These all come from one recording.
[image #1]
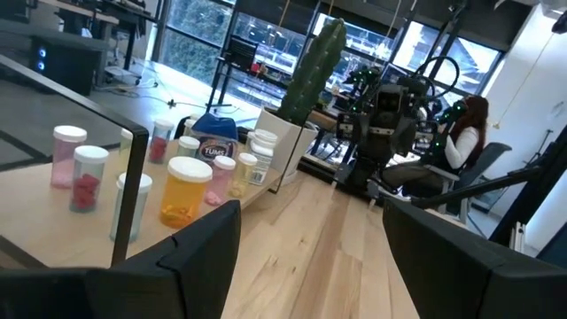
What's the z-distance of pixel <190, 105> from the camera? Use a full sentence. Measured from the camera, pixel <190, 105> is 413.5cm away.
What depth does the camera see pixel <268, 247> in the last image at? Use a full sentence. The range from the camera to pixel <268, 247> in the last image is 41.3cm.
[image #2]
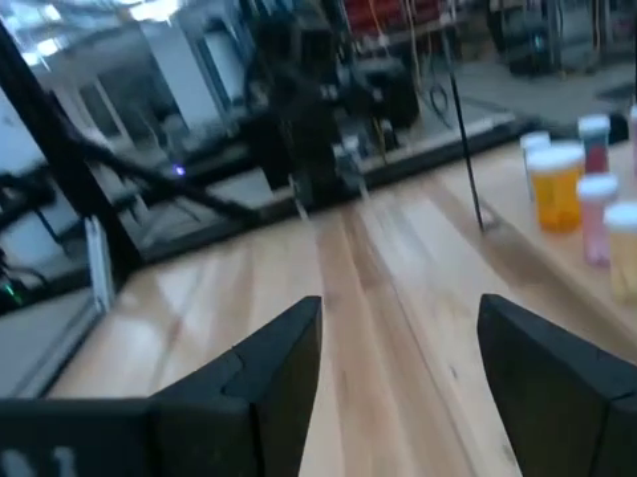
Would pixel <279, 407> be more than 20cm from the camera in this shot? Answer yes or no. no
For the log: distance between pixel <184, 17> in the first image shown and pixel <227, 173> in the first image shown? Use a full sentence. A straight line from pixel <184, 17> in the first image shown to pixel <227, 173> in the first image shown would be 512.5cm long.
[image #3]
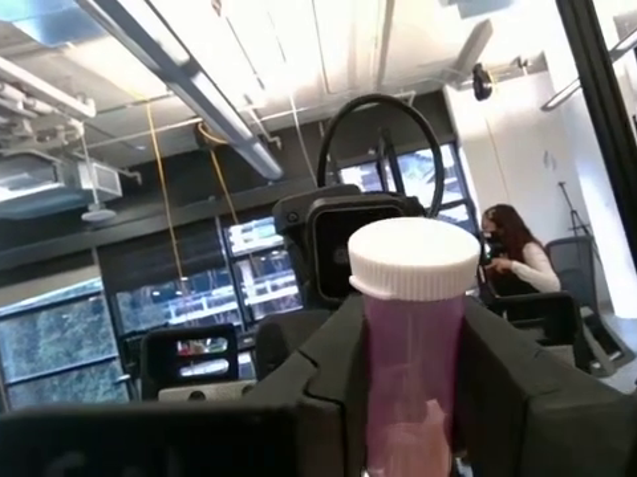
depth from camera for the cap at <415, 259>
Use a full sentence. The photo places the cap at <415, 259> at a depth of 8.1cm.
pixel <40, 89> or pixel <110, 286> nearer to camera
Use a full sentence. In the depth comparison of pixel <40, 89> and pixel <110, 286>, the closer one is pixel <40, 89>.
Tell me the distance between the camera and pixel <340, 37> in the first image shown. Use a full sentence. Pixel <340, 37> in the first image shown sits 55.9cm from the camera.
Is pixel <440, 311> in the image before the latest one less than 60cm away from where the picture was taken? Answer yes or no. yes
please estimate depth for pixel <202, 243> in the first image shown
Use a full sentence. From the lens, pixel <202, 243> in the first image shown is about 7.1cm away.
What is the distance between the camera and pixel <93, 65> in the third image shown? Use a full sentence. The depth at pixel <93, 65> in the third image shown is 337.2cm.
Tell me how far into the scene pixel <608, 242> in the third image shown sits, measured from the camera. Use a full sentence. The camera is separated from pixel <608, 242> in the third image shown by 384.1cm.
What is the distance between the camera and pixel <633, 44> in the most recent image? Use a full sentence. Pixel <633, 44> in the most recent image lies at roughly 346.8cm from the camera.
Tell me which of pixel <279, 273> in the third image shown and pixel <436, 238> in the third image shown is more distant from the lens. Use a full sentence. Depth comparison of pixel <279, 273> in the third image shown and pixel <436, 238> in the third image shown: the farther is pixel <279, 273> in the third image shown.
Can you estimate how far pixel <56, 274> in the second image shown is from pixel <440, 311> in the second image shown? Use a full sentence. The Euclidean distance from pixel <440, 311> in the second image shown to pixel <56, 274> in the second image shown measures 71.9cm.
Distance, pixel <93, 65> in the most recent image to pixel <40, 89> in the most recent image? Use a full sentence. Measured in 3D, the distance from pixel <93, 65> in the most recent image to pixel <40, 89> in the most recent image is 40.9cm.
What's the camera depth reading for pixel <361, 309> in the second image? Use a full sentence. Pixel <361, 309> in the second image appears at a camera distance of 43.8cm.
